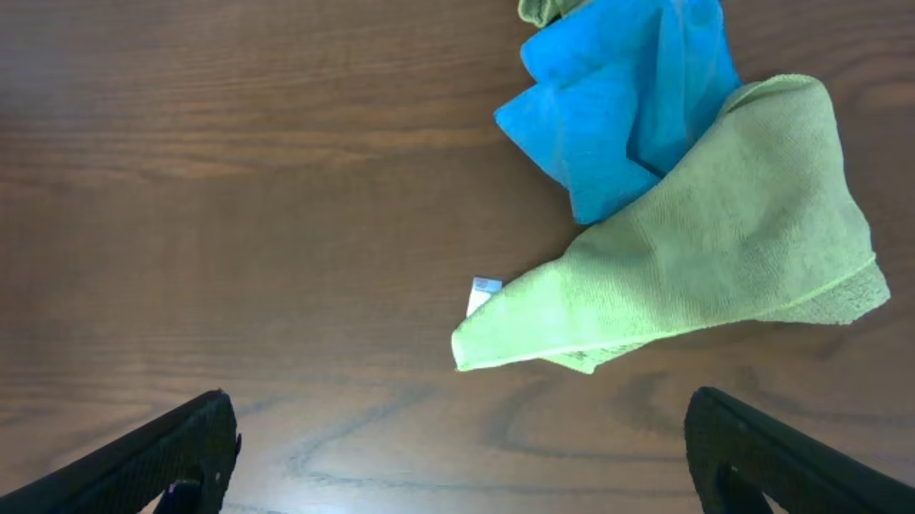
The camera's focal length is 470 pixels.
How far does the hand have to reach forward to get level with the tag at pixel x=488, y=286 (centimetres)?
approx. 22.5 centimetres
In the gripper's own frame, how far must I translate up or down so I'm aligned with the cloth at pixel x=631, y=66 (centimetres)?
up: 5.8 centimetres
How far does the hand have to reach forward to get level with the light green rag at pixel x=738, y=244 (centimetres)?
approx. 19.1 centimetres
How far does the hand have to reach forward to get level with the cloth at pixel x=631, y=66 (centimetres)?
approx. 26.5 centimetres
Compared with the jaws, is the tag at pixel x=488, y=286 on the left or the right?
right
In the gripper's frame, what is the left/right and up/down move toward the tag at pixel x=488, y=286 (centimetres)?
right: 2.4 centimetres; down: 8.9 centimetres
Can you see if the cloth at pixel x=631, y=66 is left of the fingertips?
no
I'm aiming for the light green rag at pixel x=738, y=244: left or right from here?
right
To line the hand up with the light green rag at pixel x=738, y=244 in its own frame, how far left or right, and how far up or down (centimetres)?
right: 17.5 centimetres; down: 4.1 centimetres
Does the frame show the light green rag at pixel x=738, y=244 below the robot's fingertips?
no
